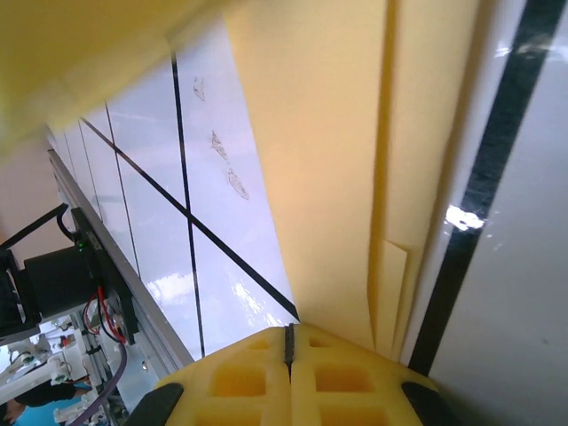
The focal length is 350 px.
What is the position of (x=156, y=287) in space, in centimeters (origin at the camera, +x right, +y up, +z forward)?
(-8.0, -4.4, 22.1)

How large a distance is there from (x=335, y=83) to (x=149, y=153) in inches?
4.69

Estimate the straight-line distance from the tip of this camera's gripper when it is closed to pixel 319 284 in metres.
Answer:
0.022

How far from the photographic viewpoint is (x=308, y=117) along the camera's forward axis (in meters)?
0.068

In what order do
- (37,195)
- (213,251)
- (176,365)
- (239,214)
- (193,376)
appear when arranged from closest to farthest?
1. (193,376)
2. (239,214)
3. (213,251)
4. (176,365)
5. (37,195)

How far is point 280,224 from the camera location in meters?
0.088

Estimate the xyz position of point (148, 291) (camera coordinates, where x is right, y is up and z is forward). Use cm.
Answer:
(-9.6, -5.3, 24.7)

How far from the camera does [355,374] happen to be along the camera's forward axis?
0.231ft

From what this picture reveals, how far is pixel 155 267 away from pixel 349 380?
16.4 cm

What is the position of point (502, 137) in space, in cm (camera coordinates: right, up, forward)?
(2.8, 1.0, 4.4)

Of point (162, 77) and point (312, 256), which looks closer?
point (312, 256)

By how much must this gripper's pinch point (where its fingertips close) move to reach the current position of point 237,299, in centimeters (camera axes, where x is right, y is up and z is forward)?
(-1.9, 0.5, 3.2)

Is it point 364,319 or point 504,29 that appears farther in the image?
point 364,319

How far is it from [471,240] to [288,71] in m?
0.045

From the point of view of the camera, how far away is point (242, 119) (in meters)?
0.089

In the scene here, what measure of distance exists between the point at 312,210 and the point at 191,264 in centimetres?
9.4

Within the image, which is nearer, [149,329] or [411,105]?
[411,105]

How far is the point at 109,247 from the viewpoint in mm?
322

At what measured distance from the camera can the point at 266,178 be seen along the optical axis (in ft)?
0.283

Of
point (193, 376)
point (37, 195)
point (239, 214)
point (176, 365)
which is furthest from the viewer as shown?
point (37, 195)

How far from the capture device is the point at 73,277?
0.346 metres

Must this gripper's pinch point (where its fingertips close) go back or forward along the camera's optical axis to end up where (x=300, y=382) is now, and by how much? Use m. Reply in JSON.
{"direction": "back", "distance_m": 0.030}

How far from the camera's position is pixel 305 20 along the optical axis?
61 millimetres

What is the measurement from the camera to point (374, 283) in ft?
0.226

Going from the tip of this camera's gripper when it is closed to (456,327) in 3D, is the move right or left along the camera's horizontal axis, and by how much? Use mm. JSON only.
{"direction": "right", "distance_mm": 26}

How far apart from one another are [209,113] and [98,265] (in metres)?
0.312

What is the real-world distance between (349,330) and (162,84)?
0.337 ft
